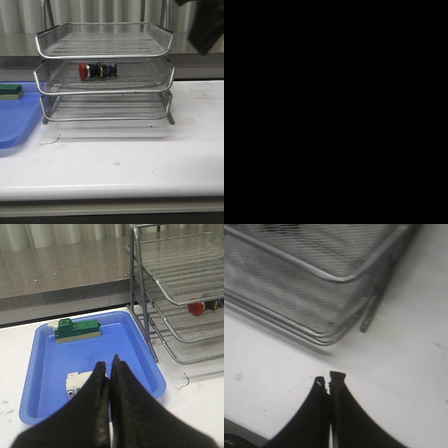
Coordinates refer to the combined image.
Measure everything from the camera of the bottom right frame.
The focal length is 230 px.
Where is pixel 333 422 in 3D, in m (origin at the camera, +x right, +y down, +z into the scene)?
(-0.001, 0.032, 0.087)

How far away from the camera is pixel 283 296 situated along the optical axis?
339mm

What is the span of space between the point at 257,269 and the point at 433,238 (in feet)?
0.957

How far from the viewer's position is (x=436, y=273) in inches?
14.61

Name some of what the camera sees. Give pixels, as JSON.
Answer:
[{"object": "rack", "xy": [331, 336]}]

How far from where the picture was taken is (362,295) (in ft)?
0.701

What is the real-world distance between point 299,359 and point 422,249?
0.873ft

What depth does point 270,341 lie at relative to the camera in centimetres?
32.3

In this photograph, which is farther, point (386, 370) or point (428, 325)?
point (428, 325)

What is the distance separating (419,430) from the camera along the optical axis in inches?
11.90

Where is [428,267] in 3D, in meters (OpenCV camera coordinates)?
(0.147, -0.110, 0.374)

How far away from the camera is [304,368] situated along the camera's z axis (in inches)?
12.42

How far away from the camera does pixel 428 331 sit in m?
0.342

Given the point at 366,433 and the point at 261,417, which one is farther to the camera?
the point at 261,417

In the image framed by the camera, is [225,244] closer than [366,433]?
No

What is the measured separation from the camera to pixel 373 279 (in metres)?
0.218

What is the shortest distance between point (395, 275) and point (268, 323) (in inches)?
8.26

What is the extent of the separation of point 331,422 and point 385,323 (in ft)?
0.868
